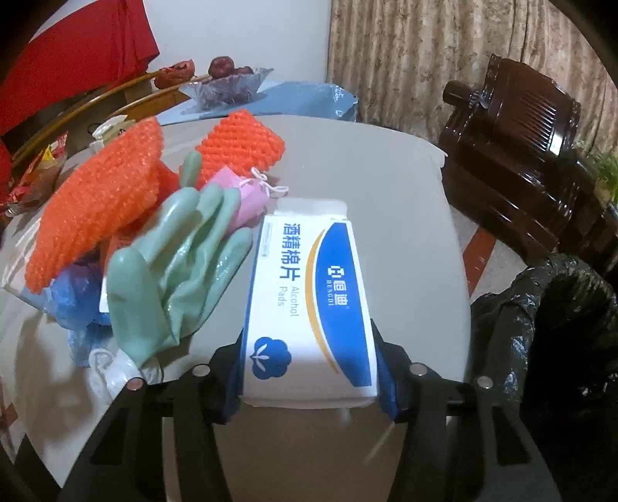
Distance between the surface at x=450, y=336 and the surface at x=284, y=129 please
=> Just about 35.5cm.
Distance of the surface at x=308, y=66 from camera < 100cm? Write 1 for yes and 0 for no.
=> 0
Camera distance of the surface at x=335, y=87?
=> Approximately 74.2cm.
